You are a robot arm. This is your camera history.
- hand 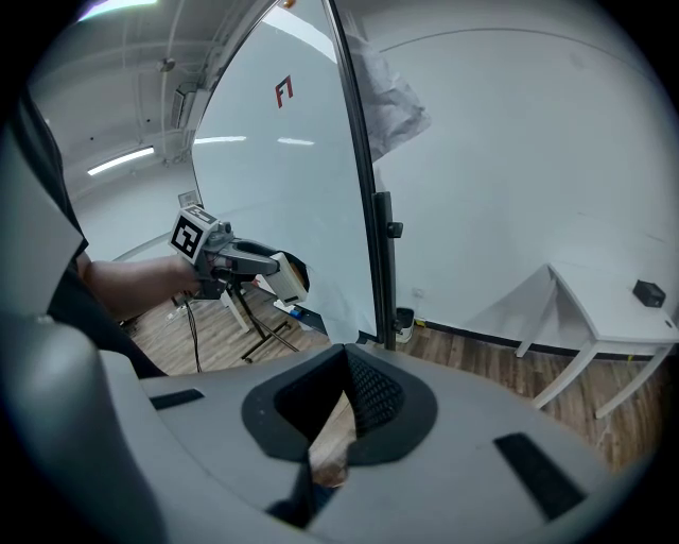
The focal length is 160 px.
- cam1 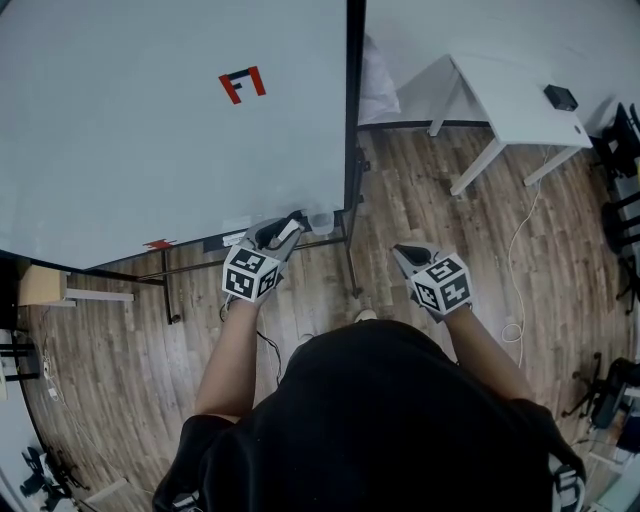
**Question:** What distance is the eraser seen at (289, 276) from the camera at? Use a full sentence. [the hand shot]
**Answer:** The distance between the lens and the eraser seen at (289, 276) is 11.5 inches.

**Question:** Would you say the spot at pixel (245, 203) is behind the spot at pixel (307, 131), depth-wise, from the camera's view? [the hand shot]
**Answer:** yes

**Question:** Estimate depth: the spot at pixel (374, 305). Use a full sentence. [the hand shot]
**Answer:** The camera sees the spot at pixel (374, 305) at a depth of 12.8 inches.

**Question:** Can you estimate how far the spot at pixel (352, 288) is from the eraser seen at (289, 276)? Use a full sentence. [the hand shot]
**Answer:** The distance of the eraser seen at (289, 276) from the spot at pixel (352, 288) is about 5.3 inches.

